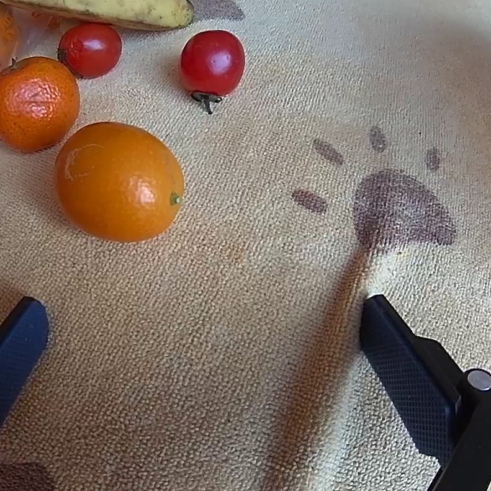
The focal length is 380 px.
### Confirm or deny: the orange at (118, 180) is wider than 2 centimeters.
yes

